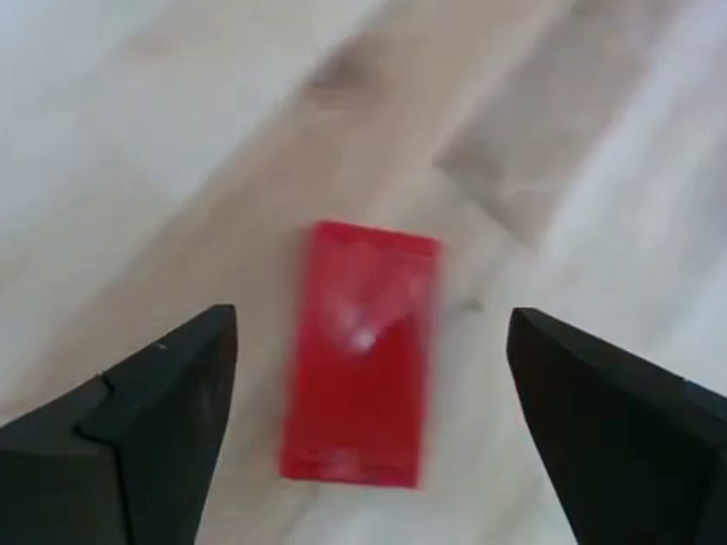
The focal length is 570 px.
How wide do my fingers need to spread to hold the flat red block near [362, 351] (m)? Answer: 0.036 m
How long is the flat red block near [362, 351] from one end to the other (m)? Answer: 0.066 m
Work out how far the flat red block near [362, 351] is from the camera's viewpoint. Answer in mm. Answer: 148 mm
